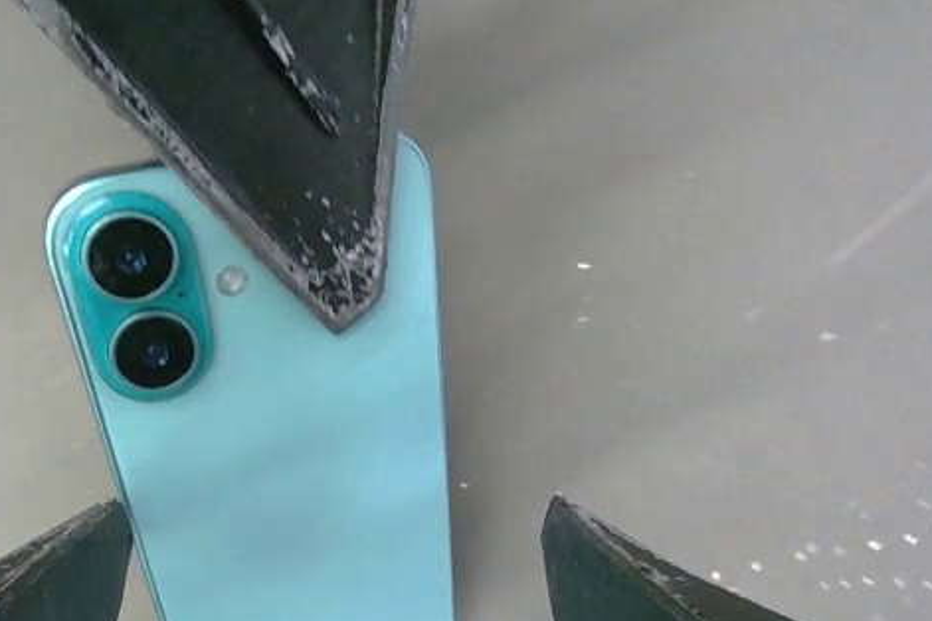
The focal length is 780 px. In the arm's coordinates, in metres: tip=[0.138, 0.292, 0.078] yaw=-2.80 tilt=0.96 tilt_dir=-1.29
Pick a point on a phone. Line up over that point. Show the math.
Phone: pixel (287, 527)
Where the gripper would land: (328, 514)
Gap right in the picture ≈ -0.009 m
Gap up in the picture ≈ -0.003 m
Picture right, in the arm's axes = (cos(yaw), sin(yaw)) = (cos(-2.80), sin(-2.80)) = (-0.942, -0.335)
Picture up, in the arm's axes = (-sin(yaw), cos(yaw)) = (0.335, -0.942)
Move = gap right × picture right + gap up × picture up = -0.009 × (-0.942, -0.335) + (-0.003) × (0.335, -0.942) = (0.007, 0.006) m
New position = tip + move = (0.138, 0.292) + (0.007, 0.006) = (0.145, 0.298) m
Length of the move = √(0.007² + 0.006²) = 0.009 m
Lined up to begin with (within 0.02 m)? 0.009 < 0.02, so yes
